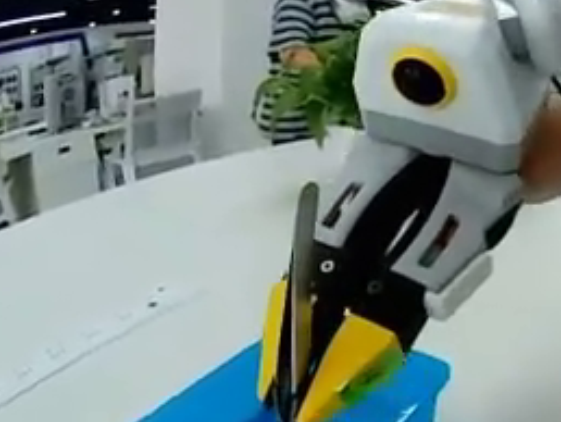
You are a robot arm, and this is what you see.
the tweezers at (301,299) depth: 16.6 cm
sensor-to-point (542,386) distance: 29.1 cm
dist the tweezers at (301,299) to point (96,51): 533.8 cm
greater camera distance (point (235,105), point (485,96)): Point (235,105)
